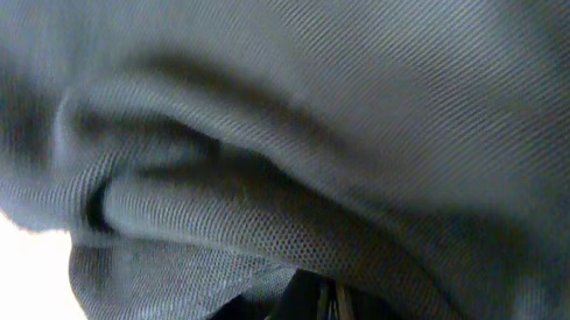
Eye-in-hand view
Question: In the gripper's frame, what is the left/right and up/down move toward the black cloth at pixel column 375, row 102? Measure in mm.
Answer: Move the gripper 11 millimeters right and 37 millimeters up.

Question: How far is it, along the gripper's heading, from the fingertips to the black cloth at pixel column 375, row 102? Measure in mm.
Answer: 17 millimeters.

